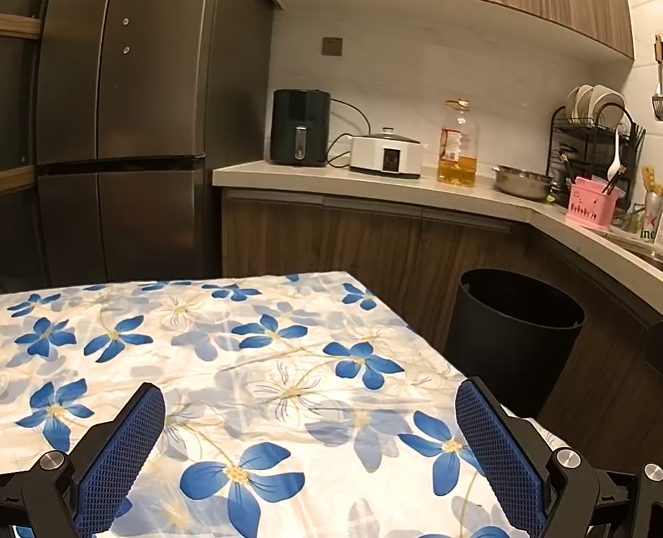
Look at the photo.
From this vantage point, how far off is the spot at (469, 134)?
It's 123.1 centimeters away.

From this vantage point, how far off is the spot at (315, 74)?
It's 139.7 centimeters away.

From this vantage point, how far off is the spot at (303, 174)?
It's 103.9 centimeters away.

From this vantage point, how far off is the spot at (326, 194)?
It's 102.9 centimeters away.

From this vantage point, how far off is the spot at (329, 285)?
It's 68.2 centimeters away.

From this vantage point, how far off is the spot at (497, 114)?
It's 137.5 centimeters away.

